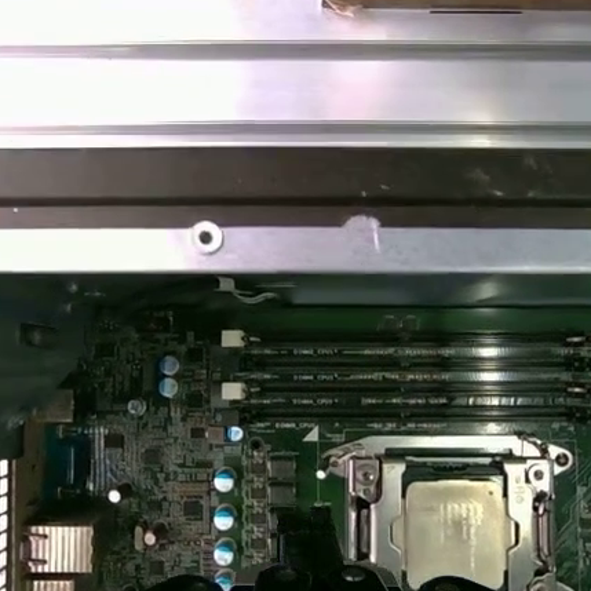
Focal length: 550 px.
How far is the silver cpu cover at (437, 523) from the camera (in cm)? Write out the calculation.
True size: about 8.3 cm
Endpoints: (346, 523), (553, 523)
Apparent size = 553 - 346 = 207 px
Depth = focal length * true size / apparent size = 550 * 8.3 / 207 = 22.1 cm
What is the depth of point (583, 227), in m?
0.080
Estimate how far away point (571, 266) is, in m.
0.080
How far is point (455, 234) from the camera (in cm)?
8.0
